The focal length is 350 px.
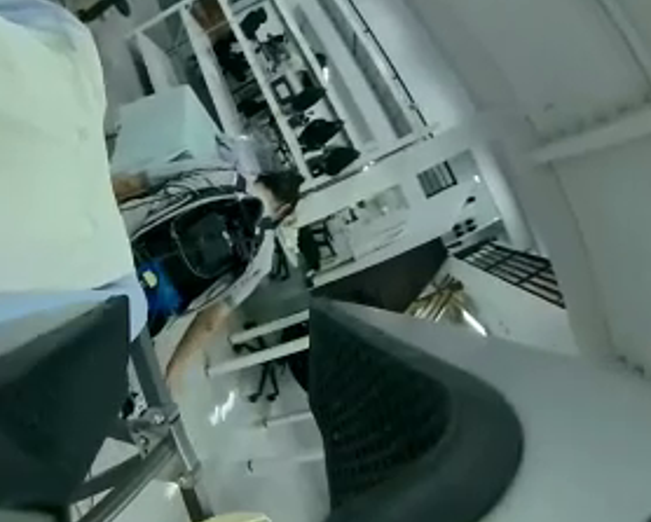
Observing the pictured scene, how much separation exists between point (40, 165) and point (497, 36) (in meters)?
3.207

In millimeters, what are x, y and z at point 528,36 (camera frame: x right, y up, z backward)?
(1548, 1417, -2142)

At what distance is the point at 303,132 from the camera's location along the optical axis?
2.406 metres

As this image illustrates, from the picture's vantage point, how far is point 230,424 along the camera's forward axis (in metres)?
2.367

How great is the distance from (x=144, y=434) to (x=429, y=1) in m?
3.689

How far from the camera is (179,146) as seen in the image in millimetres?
1368

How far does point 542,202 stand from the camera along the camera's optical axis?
9.617 ft

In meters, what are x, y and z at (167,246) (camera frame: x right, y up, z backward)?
(-0.457, 0.022, -0.989)

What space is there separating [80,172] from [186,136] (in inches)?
49.20

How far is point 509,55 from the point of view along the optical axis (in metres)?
2.479

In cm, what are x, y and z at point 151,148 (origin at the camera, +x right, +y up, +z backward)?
(-78.0, 47.9, -140.8)

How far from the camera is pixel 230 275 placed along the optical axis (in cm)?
110.6

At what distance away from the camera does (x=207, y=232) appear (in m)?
1.040

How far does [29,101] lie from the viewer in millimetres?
236

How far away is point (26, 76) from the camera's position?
0.231 meters
